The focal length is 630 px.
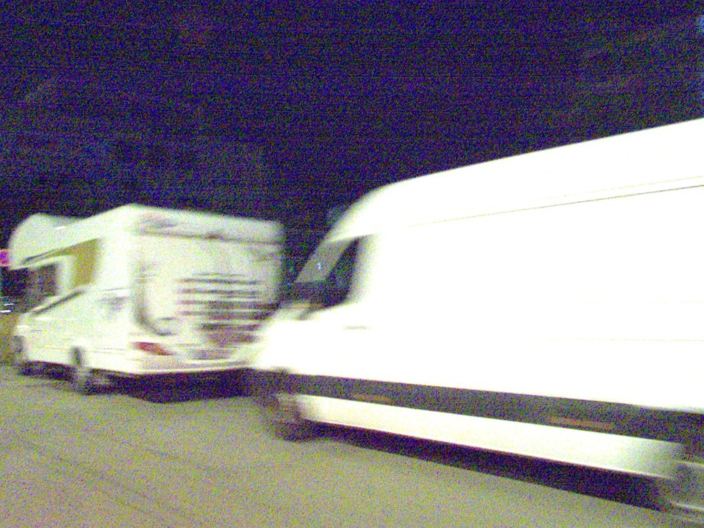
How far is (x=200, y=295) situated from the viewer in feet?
31.0

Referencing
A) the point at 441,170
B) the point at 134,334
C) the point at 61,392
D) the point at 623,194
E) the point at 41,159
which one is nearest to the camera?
the point at 623,194

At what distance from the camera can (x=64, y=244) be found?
1125 centimetres

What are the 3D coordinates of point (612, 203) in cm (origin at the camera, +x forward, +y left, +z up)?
(409, -176, 40)

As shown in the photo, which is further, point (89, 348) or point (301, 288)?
point (89, 348)

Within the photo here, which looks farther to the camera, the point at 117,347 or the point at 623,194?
the point at 117,347

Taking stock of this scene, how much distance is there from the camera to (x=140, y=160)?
55679 millimetres

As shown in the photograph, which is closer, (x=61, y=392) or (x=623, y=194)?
(x=623, y=194)

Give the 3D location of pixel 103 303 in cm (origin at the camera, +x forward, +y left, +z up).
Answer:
(980, 360, -57)

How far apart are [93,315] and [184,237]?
2.00m

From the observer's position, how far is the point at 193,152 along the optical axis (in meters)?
58.9

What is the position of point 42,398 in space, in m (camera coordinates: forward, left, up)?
(9.85, 4.49, -1.93)

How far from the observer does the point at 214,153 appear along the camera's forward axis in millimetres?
60142

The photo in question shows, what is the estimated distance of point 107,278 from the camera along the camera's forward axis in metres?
9.70

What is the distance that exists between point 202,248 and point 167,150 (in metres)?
50.7

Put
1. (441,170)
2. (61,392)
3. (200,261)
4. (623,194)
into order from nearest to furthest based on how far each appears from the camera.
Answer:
(623,194)
(441,170)
(200,261)
(61,392)

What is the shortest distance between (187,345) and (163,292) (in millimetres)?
819

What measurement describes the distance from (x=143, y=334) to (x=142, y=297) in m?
0.49

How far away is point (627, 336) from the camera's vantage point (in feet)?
12.6

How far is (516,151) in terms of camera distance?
481 centimetres

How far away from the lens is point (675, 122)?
392 cm

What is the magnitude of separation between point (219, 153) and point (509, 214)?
190ft

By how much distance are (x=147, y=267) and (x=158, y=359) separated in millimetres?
1240
